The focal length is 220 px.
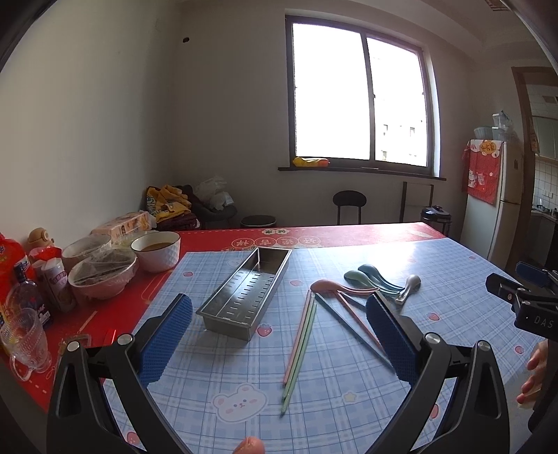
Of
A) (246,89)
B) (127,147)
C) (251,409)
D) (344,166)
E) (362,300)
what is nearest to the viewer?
(251,409)

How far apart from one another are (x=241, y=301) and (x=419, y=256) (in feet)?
1.738

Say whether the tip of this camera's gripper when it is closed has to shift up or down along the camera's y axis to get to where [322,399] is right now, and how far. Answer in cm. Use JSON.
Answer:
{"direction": "down", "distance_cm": 17.2}

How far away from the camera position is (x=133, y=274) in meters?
0.428

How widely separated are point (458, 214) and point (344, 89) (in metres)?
1.641

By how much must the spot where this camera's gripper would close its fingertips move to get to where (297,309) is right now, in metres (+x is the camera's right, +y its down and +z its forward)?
(0.037, 0.109, 0.250)

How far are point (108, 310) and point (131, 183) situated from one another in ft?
2.559

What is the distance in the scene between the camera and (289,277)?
0.490 meters

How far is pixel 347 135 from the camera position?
1532mm

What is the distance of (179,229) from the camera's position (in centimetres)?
93.0

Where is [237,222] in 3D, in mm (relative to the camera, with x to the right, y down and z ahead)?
(-291, -70, 1543)

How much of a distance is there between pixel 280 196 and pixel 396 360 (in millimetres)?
1471

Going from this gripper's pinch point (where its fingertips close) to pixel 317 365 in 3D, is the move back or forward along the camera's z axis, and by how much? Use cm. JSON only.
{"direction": "forward", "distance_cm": 12.7}

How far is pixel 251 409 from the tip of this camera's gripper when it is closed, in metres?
0.189

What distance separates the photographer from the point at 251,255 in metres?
0.517

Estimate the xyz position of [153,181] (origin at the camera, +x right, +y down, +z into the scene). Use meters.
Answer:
(-0.742, -0.302, 1.111)

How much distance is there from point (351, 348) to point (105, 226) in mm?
863

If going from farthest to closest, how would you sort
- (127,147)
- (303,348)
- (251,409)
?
(127,147)
(303,348)
(251,409)

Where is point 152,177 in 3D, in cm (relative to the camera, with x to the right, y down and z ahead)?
(-73.9, -32.1, 109.2)

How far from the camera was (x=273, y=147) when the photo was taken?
1.410 m

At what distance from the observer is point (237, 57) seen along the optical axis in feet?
3.854

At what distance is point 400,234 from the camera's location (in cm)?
73.3

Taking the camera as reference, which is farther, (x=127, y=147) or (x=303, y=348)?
(x=127, y=147)

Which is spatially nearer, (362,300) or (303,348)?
(303,348)

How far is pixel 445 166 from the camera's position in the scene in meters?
1.484

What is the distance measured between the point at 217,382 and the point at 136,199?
102.3cm
